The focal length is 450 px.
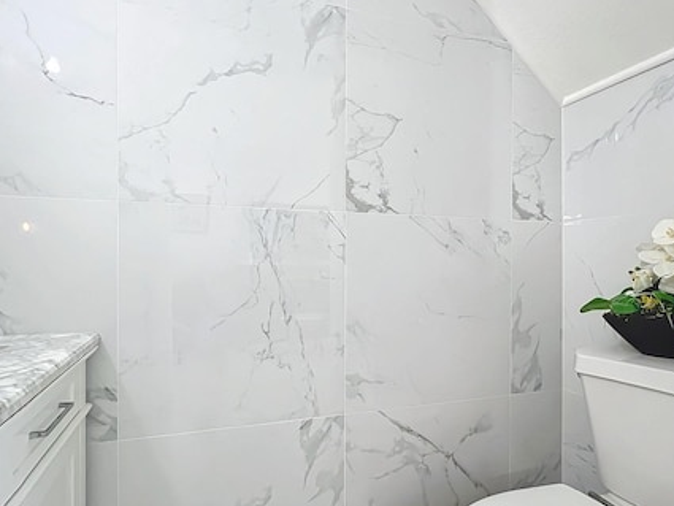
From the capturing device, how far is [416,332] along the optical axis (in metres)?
1.29

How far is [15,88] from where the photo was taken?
986mm

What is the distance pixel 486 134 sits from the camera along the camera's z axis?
1.39 m

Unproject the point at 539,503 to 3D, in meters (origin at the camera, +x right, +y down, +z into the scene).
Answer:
(0.47, 0.59, 1.03)

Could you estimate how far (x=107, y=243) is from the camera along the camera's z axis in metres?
1.04

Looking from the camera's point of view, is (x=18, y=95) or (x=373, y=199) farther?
(x=373, y=199)

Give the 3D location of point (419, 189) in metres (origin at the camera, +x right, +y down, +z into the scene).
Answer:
(0.24, -0.18, 1.31)

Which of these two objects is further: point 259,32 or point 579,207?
point 579,207

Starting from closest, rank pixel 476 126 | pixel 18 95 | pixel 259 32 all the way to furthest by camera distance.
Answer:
pixel 18 95, pixel 259 32, pixel 476 126

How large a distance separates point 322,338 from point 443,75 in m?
0.84

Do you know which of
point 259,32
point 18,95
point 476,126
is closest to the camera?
point 18,95

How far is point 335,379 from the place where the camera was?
1.20 m

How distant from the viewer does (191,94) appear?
1.10 metres

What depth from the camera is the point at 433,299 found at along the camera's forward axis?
1314 millimetres

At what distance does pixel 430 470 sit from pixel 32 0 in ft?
5.02

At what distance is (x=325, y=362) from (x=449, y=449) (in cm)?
48

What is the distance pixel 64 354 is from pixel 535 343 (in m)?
1.29

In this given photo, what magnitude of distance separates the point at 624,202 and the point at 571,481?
0.90 m

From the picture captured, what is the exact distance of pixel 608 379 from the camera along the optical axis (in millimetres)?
1069

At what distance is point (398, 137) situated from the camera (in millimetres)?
1287

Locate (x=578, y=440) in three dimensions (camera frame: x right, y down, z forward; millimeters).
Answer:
(769, 598, 1410)

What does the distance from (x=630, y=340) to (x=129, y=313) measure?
1214 mm

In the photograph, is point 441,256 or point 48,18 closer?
point 48,18
